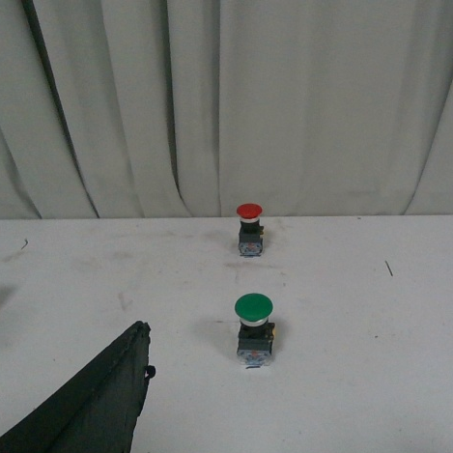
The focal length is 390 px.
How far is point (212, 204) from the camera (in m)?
0.69
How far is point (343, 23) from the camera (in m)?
0.51
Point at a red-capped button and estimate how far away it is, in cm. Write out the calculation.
Pixel: (250, 210)
Opposite edges: (237, 211), (262, 211)
Span in pixels = 262 - 237 = 25 px
Physical span ≈ 3.7 cm
Distance = focal length × physical span / span in pixels = 390 × 3.7 / 25 = 57.7 cm
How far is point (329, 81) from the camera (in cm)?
55.7
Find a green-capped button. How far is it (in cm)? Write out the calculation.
Pixel: (254, 306)
Opposite edges: (236, 312), (270, 301)
Span in pixels = √((270 - 236)² + (312 - 301)²) = 36 px
Physical span ≈ 3.6 cm
Distance = focal length × physical span / span in pixels = 390 × 3.6 / 36 = 39.0 cm
